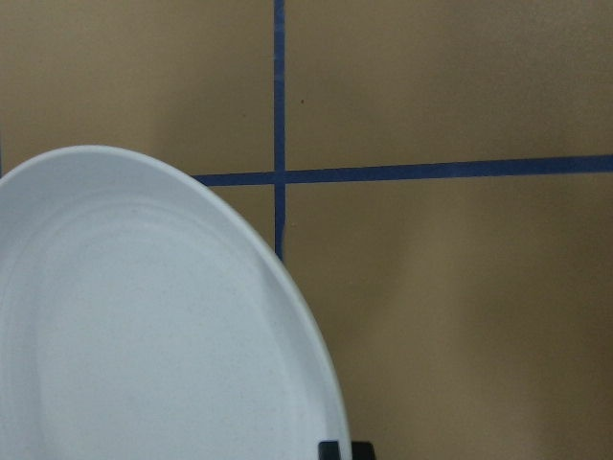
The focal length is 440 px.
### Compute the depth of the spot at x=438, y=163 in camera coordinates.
Approximately 29.6 centimetres

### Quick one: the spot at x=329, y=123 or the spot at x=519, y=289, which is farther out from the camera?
The spot at x=329, y=123

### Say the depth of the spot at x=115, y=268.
Approximately 19.9 centimetres

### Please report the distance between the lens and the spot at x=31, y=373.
Approximately 21.9 centimetres

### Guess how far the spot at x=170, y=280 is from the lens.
Approximately 19.0 centimetres

